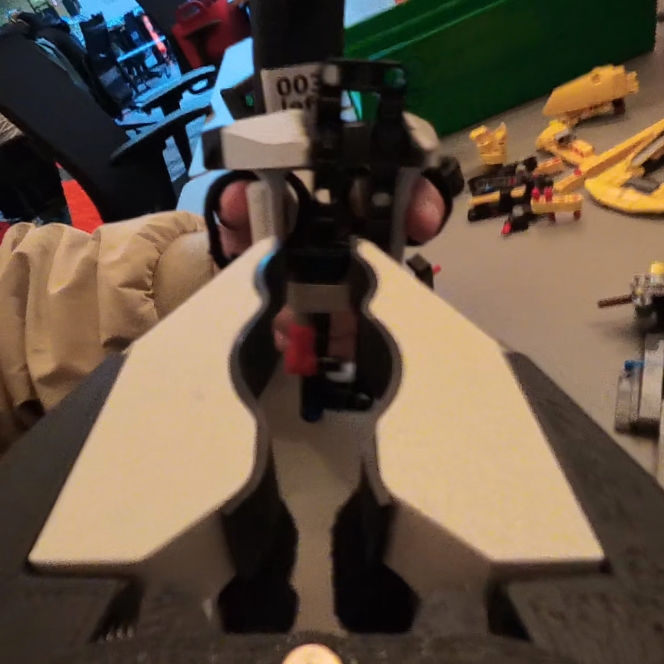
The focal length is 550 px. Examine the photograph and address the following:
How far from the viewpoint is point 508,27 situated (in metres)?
0.480

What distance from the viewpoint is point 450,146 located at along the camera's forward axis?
20.80 inches

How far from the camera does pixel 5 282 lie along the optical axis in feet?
1.274

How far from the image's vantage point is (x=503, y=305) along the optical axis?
331 mm

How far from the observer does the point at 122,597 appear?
62mm

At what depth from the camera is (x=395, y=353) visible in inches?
3.75

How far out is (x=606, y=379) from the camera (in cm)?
26.5

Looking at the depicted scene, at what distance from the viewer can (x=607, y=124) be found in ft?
1.454

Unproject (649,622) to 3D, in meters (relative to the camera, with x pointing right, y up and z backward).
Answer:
(0.033, -0.030, -0.060)

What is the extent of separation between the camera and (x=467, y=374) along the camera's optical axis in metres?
0.091

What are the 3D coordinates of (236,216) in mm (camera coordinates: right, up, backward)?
(-36, 45, -205)
